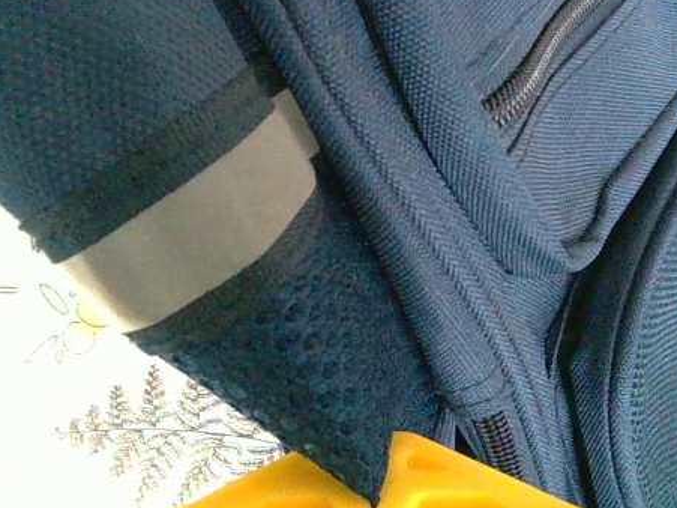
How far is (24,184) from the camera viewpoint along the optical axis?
0.061m

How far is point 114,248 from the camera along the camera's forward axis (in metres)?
0.063

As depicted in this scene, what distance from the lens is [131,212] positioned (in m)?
0.063

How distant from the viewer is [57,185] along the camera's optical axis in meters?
0.061

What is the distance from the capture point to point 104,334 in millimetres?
176

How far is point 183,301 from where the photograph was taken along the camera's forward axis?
0.066 metres

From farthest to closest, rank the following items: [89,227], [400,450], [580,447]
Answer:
[580,447]
[400,450]
[89,227]

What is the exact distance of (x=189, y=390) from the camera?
0.636 ft

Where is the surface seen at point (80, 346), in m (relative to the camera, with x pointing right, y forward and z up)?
(-0.075, 0.172, -0.027)

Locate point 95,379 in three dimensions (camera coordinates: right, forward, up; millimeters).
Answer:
(-72, 176, -37)

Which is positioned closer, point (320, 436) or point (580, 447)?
point (320, 436)

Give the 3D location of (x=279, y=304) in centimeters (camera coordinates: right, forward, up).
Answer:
(-0.7, 6.9, -0.6)

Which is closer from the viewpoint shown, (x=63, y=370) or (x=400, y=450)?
(x=400, y=450)

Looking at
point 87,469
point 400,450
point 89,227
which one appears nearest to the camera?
point 89,227

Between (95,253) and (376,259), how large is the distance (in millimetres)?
52

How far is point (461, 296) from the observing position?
0.371ft

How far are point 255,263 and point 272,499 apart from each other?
1.17 inches

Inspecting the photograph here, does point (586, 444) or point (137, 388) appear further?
point (137, 388)

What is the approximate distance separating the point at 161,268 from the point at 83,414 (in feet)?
0.432

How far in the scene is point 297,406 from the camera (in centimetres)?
7.1

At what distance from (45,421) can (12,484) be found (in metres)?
0.019

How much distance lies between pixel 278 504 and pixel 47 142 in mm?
50
